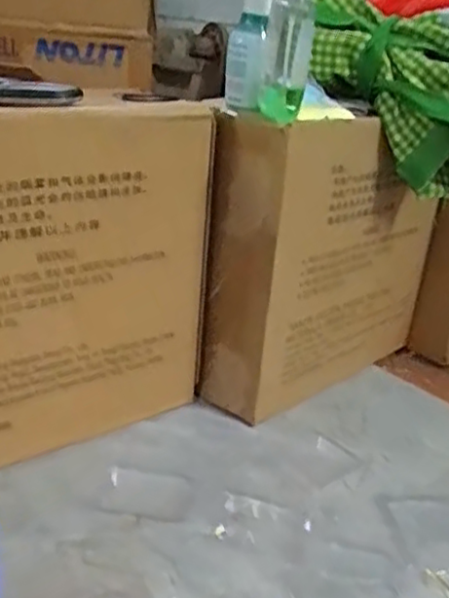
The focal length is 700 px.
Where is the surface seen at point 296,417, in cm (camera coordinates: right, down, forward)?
(6.8, 11.2, 66.3)

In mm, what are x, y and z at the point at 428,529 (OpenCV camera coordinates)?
(154, 174, 530)

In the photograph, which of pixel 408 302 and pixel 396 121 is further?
pixel 408 302

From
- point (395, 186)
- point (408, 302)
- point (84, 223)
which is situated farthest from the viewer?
point (408, 302)

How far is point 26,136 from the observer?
1.564 ft

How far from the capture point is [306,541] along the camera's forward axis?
50.3 centimetres

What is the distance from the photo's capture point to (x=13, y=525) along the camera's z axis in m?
0.497

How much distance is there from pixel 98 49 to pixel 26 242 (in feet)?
0.998

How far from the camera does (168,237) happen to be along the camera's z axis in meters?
0.588

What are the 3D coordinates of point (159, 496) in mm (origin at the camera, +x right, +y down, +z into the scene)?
(-49, 150, 538)

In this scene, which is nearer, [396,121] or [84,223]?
[84,223]

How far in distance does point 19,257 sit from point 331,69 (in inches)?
13.35

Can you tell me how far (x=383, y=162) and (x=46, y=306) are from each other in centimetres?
33.4

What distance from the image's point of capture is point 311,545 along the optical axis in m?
0.497

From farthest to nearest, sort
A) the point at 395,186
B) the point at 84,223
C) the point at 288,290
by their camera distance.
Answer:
the point at 395,186 > the point at 288,290 > the point at 84,223

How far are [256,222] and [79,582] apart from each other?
299mm

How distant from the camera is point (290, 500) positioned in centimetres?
54.7

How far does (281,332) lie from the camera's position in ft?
2.035

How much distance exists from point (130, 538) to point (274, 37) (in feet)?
1.287

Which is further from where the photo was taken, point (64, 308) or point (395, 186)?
point (395, 186)

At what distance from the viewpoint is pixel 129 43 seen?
28.55 inches

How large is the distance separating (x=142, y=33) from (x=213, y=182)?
234mm

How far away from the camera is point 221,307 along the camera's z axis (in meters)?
0.638
